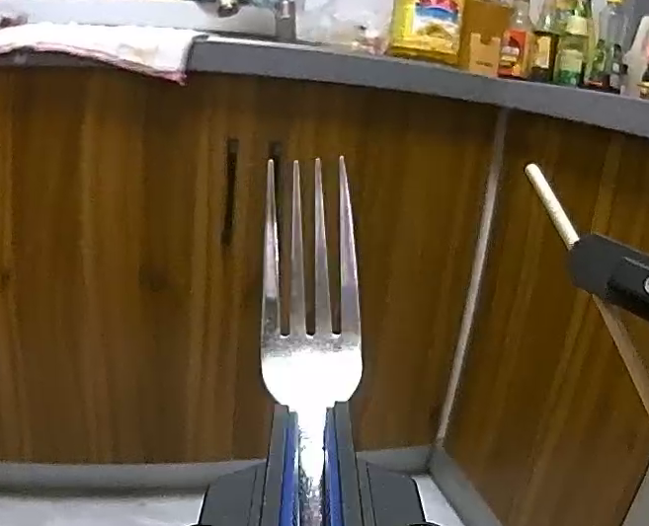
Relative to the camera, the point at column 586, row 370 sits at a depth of 0.755 m.
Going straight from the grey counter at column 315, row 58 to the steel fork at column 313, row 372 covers 0.750 m.
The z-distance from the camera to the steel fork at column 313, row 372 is 0.138 m.
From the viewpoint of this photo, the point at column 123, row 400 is 0.935 m away.
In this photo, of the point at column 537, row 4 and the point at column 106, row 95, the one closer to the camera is the point at column 106, row 95.
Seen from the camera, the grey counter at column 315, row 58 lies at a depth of 0.820 m.
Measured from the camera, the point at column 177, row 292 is 0.900 m away.
